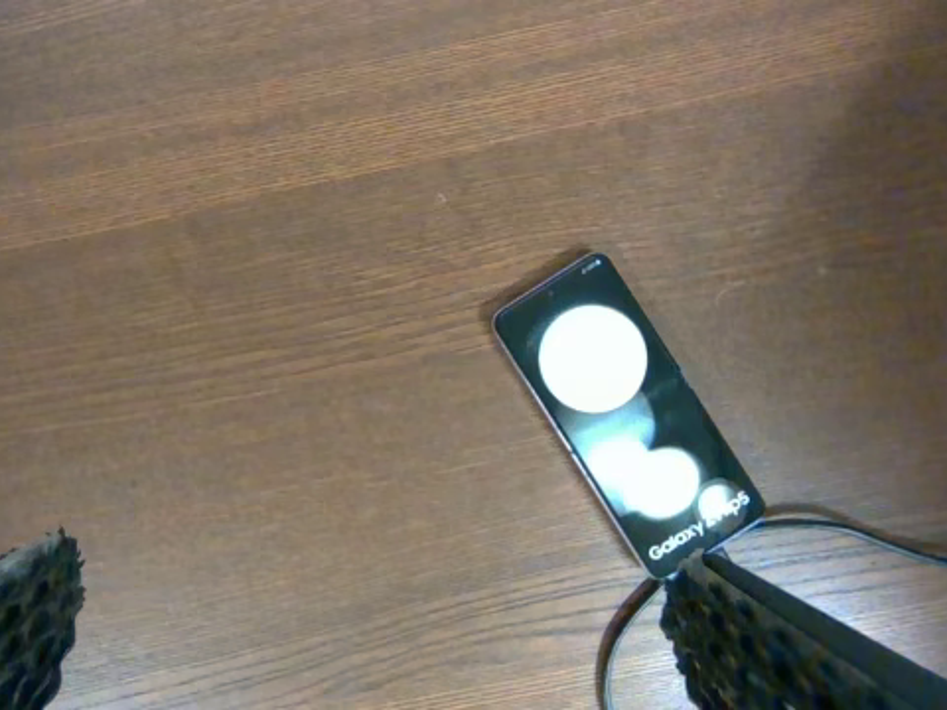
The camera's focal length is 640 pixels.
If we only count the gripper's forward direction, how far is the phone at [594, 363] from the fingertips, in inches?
9.0
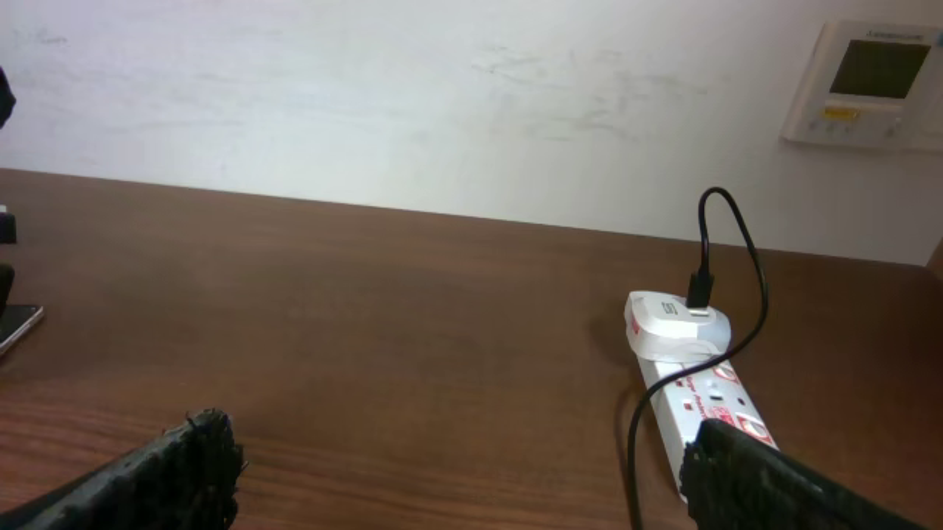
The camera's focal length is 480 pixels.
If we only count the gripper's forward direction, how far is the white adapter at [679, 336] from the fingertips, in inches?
8.7
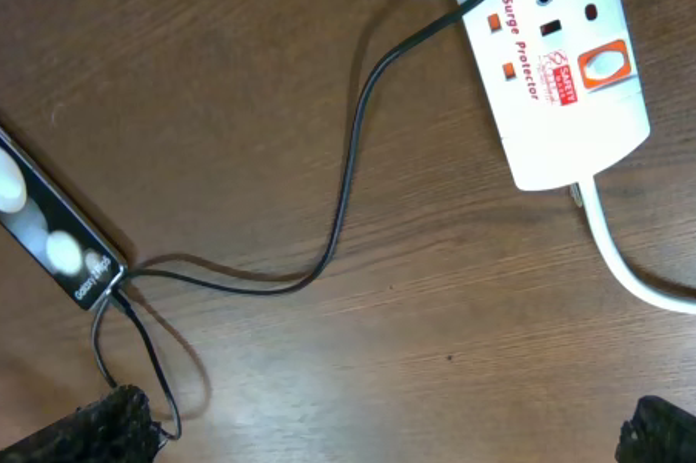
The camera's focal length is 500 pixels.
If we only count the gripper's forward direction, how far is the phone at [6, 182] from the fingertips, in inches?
11.1
